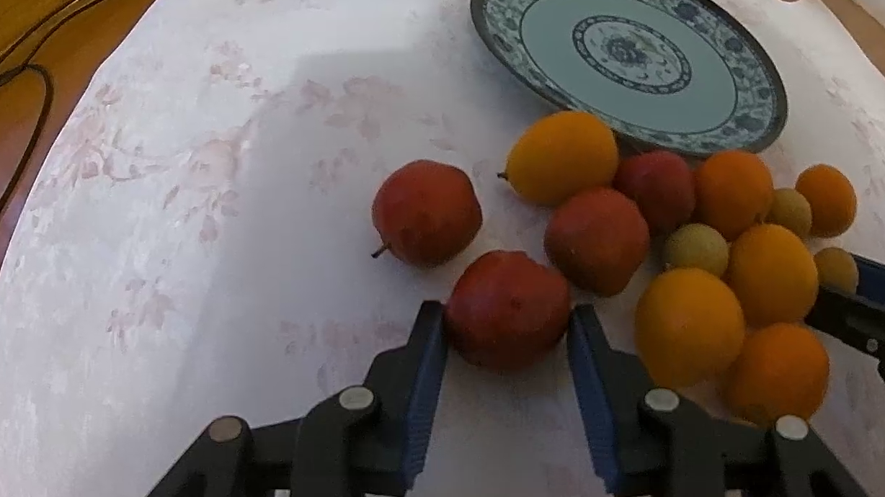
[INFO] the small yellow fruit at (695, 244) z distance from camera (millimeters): 133
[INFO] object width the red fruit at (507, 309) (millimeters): 30
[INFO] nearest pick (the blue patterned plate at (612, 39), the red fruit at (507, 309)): red fruit
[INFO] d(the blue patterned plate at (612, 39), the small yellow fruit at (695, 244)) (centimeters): 13
